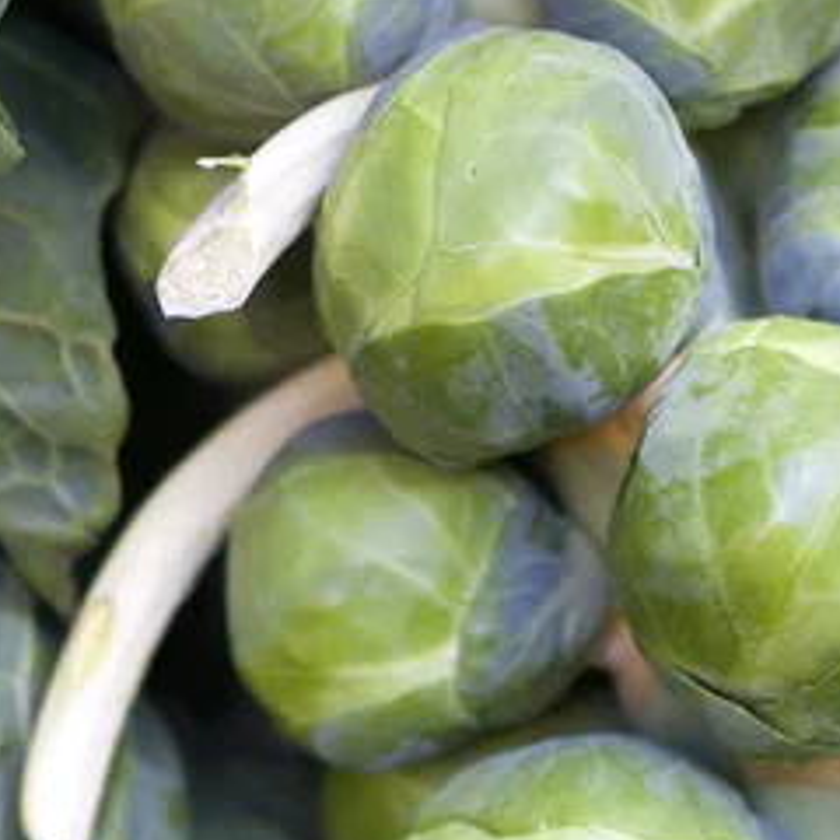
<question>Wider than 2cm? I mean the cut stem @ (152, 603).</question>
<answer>No</answer>
